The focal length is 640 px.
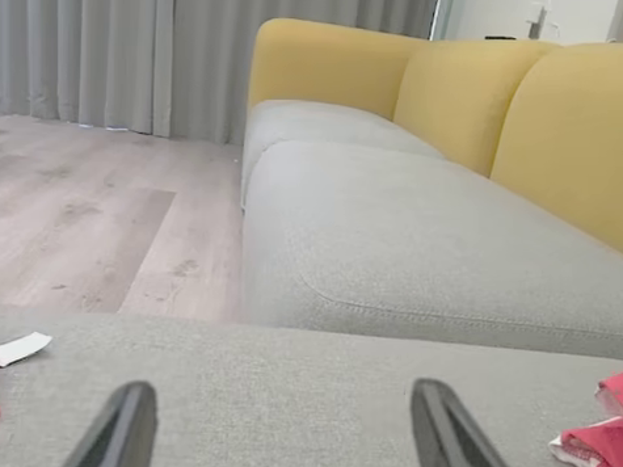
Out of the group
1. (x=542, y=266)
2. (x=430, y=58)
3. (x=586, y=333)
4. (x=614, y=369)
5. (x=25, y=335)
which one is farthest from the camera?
(x=430, y=58)

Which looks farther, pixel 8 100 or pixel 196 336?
pixel 8 100

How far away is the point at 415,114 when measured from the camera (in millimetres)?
2558

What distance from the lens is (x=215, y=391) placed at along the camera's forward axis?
1.142ft

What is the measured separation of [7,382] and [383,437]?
205mm

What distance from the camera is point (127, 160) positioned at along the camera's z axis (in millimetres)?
2862

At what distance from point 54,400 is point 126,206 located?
1.89m

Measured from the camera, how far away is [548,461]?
32.7cm

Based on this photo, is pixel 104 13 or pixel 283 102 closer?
pixel 283 102

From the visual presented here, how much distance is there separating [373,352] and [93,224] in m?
1.60

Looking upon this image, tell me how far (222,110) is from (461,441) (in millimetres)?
3756

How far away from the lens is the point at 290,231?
35.59 inches

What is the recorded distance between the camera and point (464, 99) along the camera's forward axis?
2037mm

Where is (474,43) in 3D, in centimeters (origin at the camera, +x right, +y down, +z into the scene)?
(52.0, -59.7, 222.0)

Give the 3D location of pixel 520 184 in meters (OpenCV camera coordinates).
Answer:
(0.486, -0.109, 1.564)

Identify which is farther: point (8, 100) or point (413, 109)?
point (8, 100)

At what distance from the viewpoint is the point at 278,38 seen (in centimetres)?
288.4

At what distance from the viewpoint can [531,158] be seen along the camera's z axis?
1540mm

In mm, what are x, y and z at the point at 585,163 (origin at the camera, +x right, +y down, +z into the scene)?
(527, -130, 1299)

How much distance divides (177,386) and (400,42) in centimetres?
276.6

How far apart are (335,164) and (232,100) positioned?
254.5cm

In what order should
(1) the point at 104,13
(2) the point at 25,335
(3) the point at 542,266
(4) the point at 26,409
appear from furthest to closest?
1. (1) the point at 104,13
2. (3) the point at 542,266
3. (2) the point at 25,335
4. (4) the point at 26,409

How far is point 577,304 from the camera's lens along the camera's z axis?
28.76 inches
